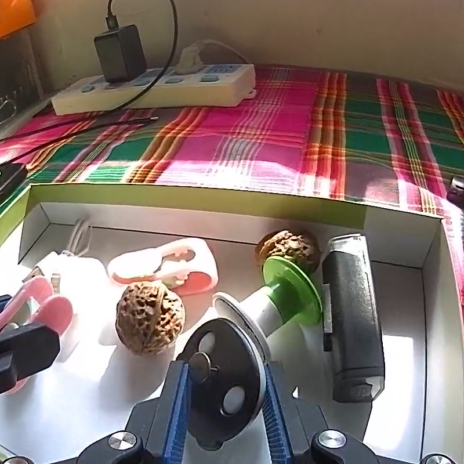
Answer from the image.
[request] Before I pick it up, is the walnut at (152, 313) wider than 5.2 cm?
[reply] No
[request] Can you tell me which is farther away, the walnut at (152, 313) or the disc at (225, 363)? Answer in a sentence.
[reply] The walnut is farther.
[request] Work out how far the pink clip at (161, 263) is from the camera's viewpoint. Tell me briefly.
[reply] Estimated at 16.0 cm.
